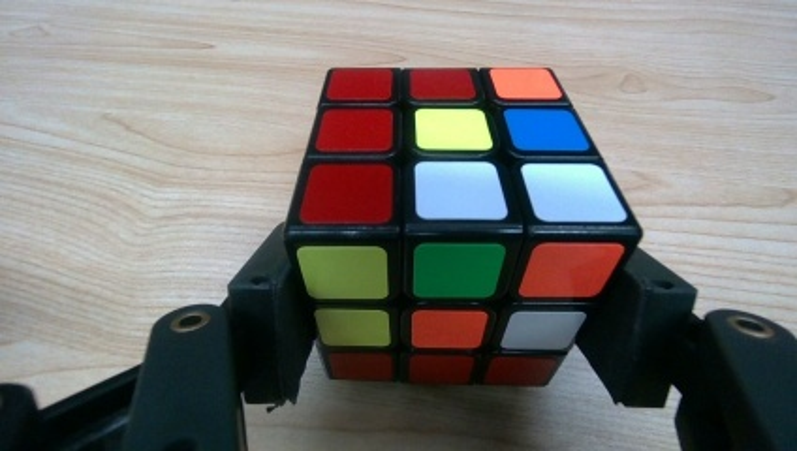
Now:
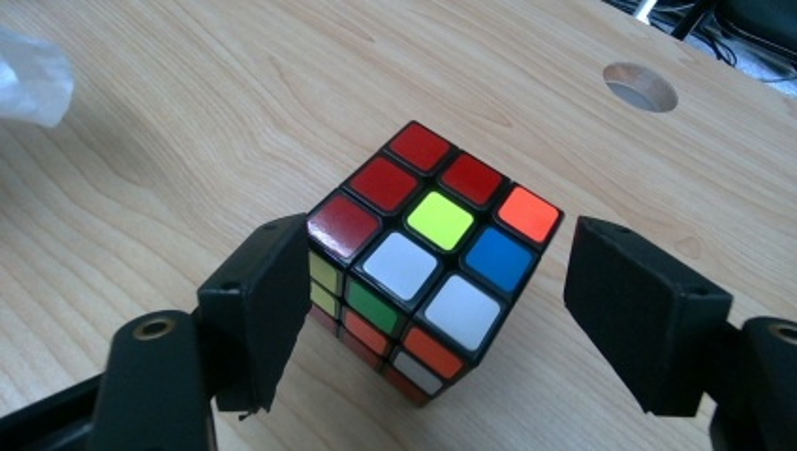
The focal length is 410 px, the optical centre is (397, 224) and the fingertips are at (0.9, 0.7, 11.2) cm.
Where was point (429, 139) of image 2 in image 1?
[366, 75]
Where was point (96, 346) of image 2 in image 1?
out of view
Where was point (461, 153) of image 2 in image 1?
[407, 70]
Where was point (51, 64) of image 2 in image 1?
out of view
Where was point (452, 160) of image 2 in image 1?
[406, 79]
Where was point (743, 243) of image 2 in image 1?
[670, 57]
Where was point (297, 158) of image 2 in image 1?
[201, 204]
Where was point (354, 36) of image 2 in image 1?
[189, 51]
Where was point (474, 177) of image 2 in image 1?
[442, 80]
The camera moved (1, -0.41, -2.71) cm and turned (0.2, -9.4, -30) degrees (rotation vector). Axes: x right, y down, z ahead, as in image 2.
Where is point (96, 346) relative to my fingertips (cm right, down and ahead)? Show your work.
In image 1: out of view, so can't triangulate
Estimated depth ~ 13.1 cm
Right of the camera = (x - centre x) * depth / focal length = (96 - 397) * 13.1 / 410 = -9.6 cm
Down from the camera = (y - centre y) * depth / focal length = (346 - 224) * 13.1 / 410 = 3.9 cm
Offset = (right, down, depth) - fingertips = (-9.6, 3.9, 13.1) - (0.9, 0.7, 11.2) = (-10.5, 3.2, 1.9) cm
Would the fingertips close on that exact spot? no
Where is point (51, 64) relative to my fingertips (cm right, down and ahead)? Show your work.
In image 1: out of view, so can't triangulate
Estimated depth ~ 12.3 cm
Right of the camera ~ -10.5 cm
Down from the camera ~ -4.9 cm
Offset = (right, down, depth) - fingertips = (-10.5, -4.9, 12.3) - (0.9, 0.7, 11.2) = (-11.4, -5.6, 1.1) cm
Would the fingertips close on that exact spot? no
